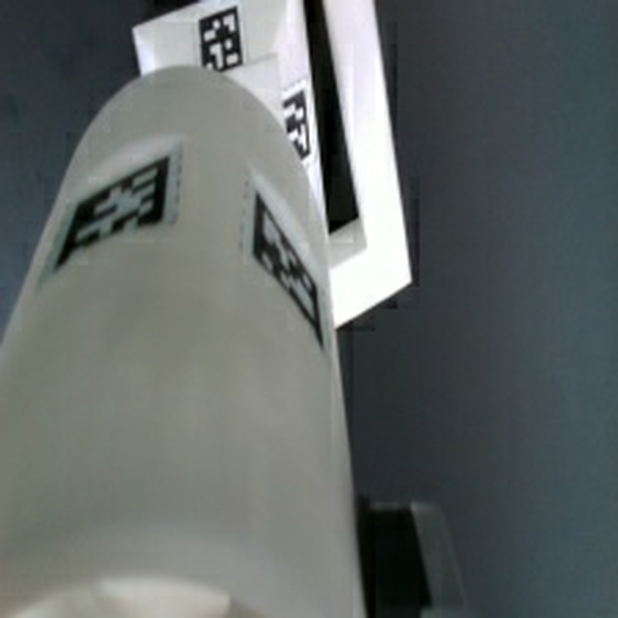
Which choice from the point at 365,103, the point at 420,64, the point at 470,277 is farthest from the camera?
the point at 470,277

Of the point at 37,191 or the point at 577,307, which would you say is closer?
the point at 37,191

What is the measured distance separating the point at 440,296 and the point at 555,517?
0.454 feet

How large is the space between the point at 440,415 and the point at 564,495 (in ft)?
0.337

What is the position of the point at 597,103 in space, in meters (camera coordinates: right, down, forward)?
(0.161, -0.064, 0.248)

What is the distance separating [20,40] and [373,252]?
18.8cm

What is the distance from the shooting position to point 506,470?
301 mm

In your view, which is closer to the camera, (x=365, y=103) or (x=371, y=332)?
(x=365, y=103)

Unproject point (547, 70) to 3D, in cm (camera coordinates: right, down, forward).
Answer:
(12.9, -7.3, 24.2)

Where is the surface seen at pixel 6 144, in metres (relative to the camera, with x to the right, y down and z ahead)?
(-0.162, -0.047, 0.230)

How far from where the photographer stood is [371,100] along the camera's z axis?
208 mm

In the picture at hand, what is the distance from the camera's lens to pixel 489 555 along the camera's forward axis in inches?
12.52

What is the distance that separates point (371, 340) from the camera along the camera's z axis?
272mm

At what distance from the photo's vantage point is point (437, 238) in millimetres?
259

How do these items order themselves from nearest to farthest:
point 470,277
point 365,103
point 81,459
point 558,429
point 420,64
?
point 81,459 → point 365,103 → point 420,64 → point 470,277 → point 558,429

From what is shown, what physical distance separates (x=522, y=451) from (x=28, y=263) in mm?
315

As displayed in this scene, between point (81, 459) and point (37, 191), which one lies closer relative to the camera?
point (81, 459)

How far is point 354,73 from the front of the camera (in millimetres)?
205

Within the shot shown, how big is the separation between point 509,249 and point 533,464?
0.095 meters

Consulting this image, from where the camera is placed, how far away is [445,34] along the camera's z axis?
234 mm

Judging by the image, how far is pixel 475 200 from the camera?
0.839 feet

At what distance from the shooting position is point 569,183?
0.257 metres

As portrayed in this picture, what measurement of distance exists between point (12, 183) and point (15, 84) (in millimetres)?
31
